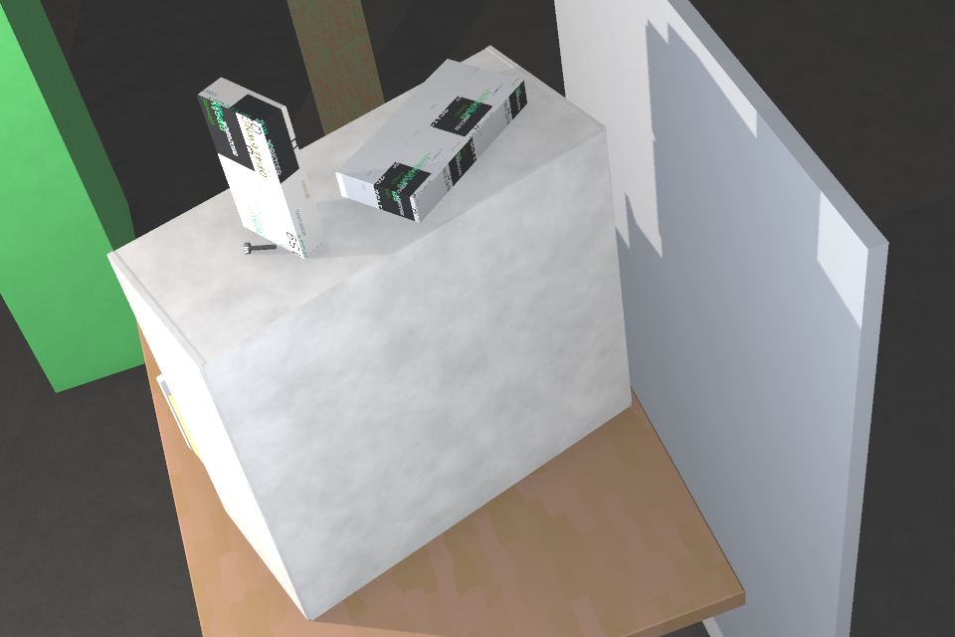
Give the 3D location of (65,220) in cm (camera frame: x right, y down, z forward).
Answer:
(-80.9, -19.2, 271.3)

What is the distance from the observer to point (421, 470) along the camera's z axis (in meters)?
1.582

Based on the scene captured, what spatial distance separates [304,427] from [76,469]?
158.0 cm

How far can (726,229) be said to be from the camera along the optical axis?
5.164ft

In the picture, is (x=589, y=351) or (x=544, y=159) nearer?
(x=544, y=159)

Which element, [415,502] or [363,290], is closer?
[363,290]

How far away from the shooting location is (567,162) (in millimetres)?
1441

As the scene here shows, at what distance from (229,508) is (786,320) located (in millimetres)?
708

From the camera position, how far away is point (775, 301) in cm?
149.3

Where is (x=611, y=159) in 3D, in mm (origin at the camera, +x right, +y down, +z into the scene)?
(191, -227, 1974)

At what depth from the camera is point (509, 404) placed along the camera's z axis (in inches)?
63.54

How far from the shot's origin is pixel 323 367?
1392 millimetres

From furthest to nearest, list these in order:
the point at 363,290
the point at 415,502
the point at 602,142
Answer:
the point at 415,502 → the point at 602,142 → the point at 363,290

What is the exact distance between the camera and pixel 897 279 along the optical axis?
113.78 inches

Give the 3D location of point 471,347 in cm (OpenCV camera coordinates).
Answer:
(-0.7, 3.2, 151.4)

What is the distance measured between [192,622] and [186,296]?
1346 millimetres

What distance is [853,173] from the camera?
3130mm

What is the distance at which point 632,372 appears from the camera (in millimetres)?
2298

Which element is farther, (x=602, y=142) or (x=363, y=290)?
(x=602, y=142)

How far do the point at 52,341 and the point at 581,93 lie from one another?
1424 mm

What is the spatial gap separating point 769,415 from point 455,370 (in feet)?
1.305

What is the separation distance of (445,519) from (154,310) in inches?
19.06

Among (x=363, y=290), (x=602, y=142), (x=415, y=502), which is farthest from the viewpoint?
(x=415, y=502)
